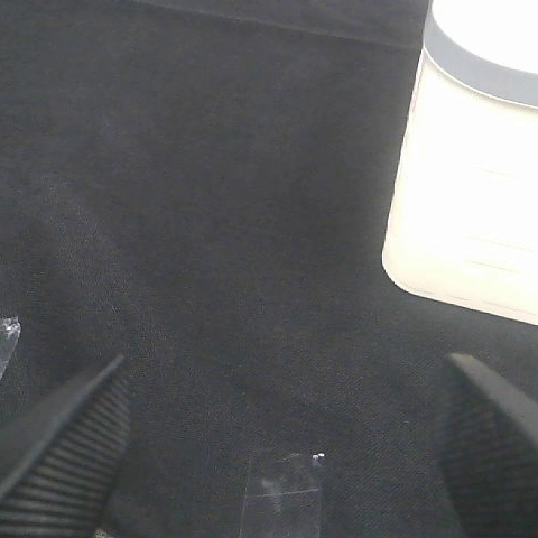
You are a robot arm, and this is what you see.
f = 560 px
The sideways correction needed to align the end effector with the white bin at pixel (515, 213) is 13.9cm right.
